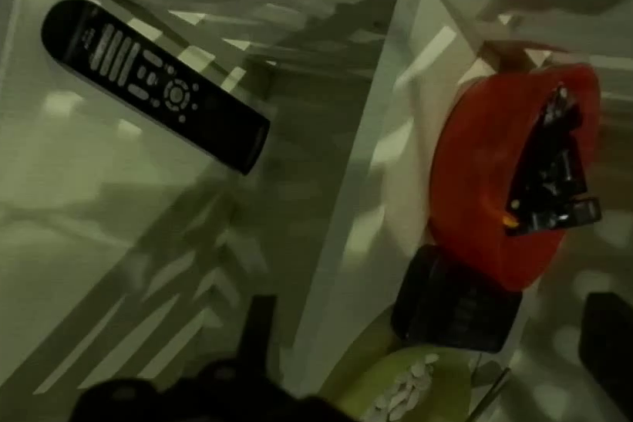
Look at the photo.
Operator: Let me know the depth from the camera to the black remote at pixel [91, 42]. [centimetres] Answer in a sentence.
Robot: The estimated depth of the black remote at pixel [91, 42] from the camera is 41.5 cm.
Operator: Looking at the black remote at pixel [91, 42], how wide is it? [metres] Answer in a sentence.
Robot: The real-world width of the black remote at pixel [91, 42] is close to 0.054 m.
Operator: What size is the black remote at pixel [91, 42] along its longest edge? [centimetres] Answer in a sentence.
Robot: The true length of the black remote at pixel [91, 42], not its pixel size, is 23.1 cm.
